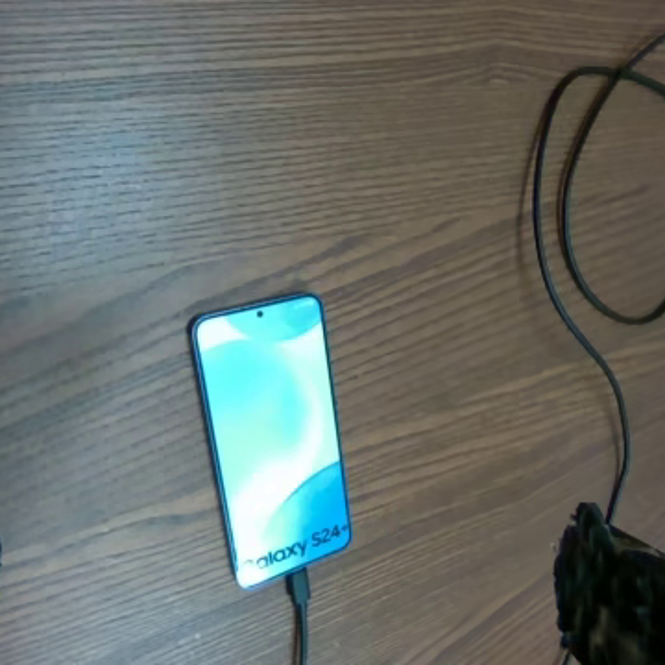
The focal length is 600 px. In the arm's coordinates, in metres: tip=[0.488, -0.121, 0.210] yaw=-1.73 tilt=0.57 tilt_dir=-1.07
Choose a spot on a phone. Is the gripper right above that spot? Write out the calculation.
Phone: pixel (259, 342)
Where the gripper would land: (75, 354)
Offset right in the image: about 0.092 m
Offset up in the image: about 0.003 m
Image right, in the arm's axes = (cos(yaw), sin(yaw)) = (cos(-1.73), sin(-1.73)) = (-0.159, -0.987)
Image up, in the arm's axes = (-sin(yaw), cos(yaw)) = (0.987, -0.159)
Move = offset right * image right + offset up * image up = 0.092 * (-0.159, -0.987) + 0.003 * (0.987, -0.159) = (-0.012, -0.091) m
Goal = tip + move = (0.488, -0.121) + (-0.012, -0.091) = (0.476, -0.212) m
Distance to move = sqrt((-0.012)^2 + (-0.091)^2) = 0.092 m
Lined up (within 0.02 m)? 0.092 >= 0.02, so no
